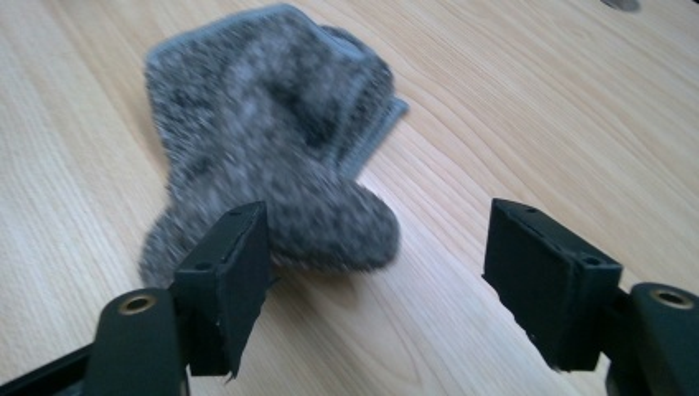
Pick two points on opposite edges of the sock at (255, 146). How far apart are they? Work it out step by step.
Actual span ≈ 11.0 cm
Endpoints: (162, 143), (375, 150)
Span in the image = sqrt((375 - 162)^2 + (150 - 143)^2) = 213 px
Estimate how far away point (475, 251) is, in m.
0.183
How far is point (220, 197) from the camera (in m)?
0.121
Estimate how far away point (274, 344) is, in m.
0.146
